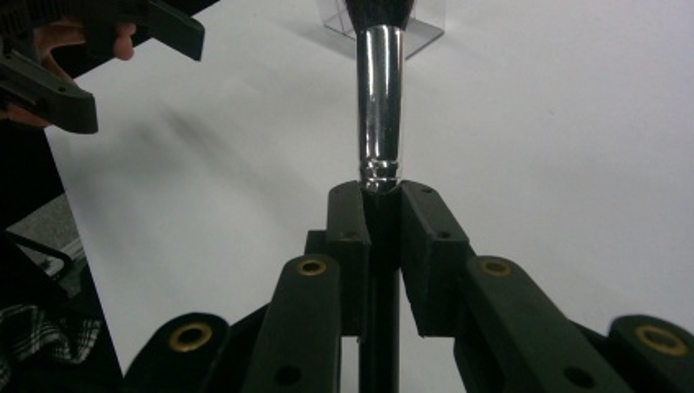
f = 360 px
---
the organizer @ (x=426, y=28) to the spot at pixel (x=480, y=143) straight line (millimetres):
148
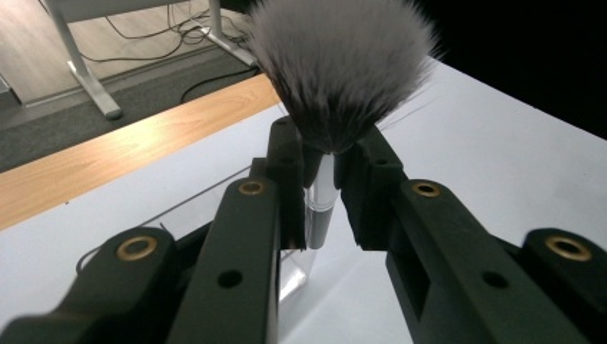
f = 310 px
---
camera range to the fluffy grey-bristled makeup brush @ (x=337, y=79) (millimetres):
76
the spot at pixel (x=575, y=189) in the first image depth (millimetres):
209
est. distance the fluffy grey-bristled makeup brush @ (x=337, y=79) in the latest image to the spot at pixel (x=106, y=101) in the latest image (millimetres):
1631
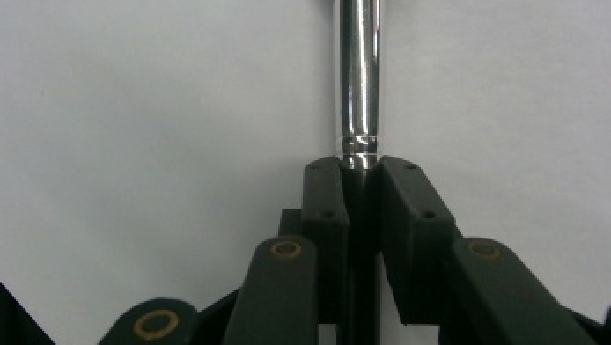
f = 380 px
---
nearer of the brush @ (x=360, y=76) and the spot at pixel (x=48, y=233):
brush @ (x=360, y=76)
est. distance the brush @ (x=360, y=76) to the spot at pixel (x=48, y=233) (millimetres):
112
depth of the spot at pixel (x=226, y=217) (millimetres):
119
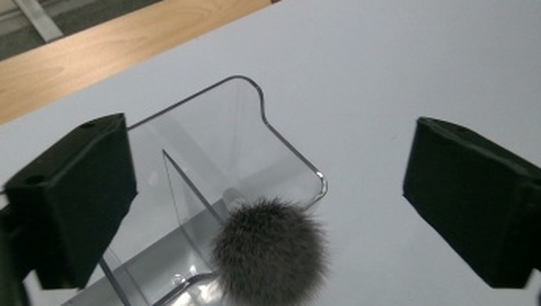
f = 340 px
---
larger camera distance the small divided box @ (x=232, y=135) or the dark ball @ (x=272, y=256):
small divided box
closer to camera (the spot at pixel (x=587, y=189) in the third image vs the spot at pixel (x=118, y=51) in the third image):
spot at pixel (x=587, y=189) in the third image
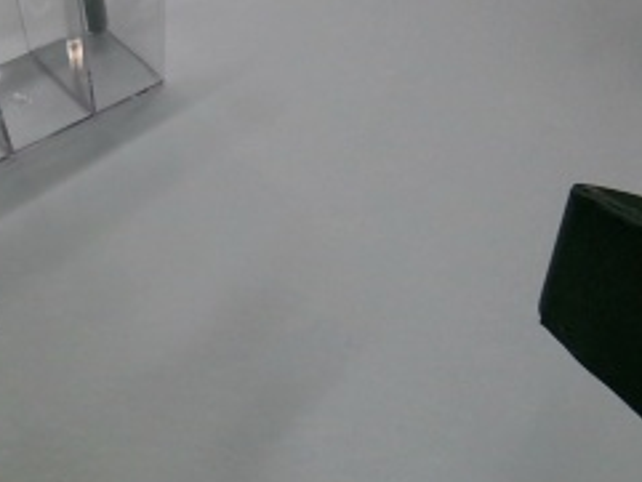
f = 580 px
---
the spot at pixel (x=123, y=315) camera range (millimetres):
199
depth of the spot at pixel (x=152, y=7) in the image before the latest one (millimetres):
377
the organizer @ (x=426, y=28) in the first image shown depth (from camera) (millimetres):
330
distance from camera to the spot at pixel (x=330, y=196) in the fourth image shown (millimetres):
236
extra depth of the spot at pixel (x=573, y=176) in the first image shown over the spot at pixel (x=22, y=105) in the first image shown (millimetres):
57
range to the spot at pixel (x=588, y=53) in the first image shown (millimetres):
274
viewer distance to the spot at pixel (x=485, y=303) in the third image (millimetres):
55
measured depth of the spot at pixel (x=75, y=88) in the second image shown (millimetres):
1484
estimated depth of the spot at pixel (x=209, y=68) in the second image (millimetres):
1742
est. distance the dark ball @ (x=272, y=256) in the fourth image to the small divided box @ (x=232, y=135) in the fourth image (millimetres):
102
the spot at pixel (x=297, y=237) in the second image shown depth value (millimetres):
90
